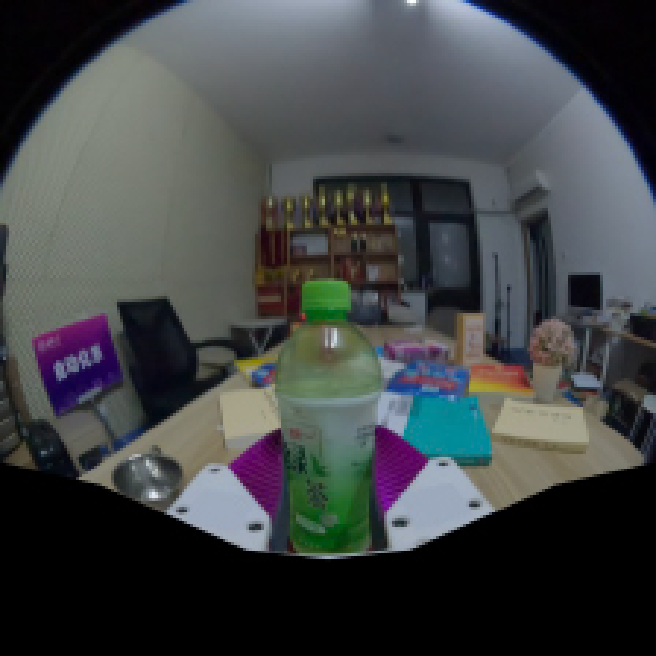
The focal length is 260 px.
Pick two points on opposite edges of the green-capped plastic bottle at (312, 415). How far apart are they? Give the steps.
Actual size ≈ 4.2 cm
Edge pixels: (278, 415), (375, 416)
Size in the image = sqrt((375 - 278)^2 + (416 - 415)^2) = 97 px
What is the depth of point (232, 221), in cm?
246.7
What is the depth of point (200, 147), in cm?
165.2
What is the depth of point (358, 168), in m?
3.07
